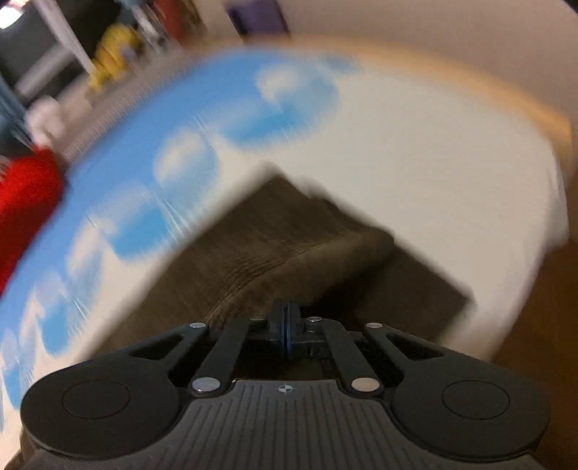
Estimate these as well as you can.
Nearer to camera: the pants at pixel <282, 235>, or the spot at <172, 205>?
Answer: the pants at pixel <282, 235>
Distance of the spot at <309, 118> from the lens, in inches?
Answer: 17.3 inches
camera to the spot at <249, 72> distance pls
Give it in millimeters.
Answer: 677 millimeters
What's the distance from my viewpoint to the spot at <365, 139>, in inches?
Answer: 14.4 inches
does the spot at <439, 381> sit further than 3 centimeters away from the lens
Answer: yes
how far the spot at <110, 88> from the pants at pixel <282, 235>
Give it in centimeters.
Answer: 136.2 centimeters
